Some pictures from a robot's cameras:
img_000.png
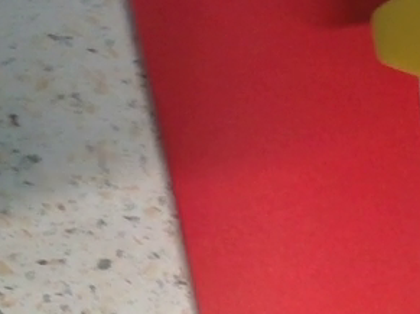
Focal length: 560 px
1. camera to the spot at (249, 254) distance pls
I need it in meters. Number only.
0.182
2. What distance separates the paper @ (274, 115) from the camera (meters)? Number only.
0.188
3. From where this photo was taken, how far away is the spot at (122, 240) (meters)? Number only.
0.170
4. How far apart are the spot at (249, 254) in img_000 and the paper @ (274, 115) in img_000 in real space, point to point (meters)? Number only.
0.047
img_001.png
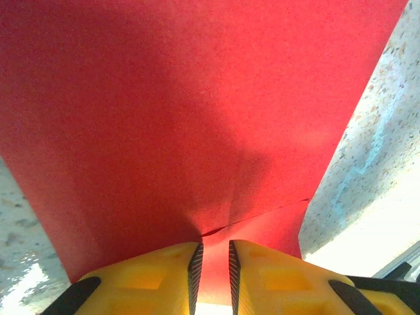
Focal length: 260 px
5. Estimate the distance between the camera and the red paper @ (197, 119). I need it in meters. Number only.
0.063
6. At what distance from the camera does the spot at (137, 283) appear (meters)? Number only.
0.066
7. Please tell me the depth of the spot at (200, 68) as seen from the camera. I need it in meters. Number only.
0.056
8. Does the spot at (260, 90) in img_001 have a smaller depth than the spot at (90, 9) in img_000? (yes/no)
yes
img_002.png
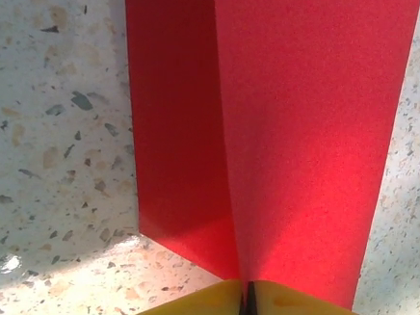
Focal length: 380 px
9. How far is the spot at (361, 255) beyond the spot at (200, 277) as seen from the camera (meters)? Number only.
0.034
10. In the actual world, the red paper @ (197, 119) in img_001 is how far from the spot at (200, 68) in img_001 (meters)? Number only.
0.012
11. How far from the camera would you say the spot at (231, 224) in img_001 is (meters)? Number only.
0.095
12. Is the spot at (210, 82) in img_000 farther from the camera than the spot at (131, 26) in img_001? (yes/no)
yes
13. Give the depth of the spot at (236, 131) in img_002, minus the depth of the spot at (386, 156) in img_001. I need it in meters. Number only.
-0.048
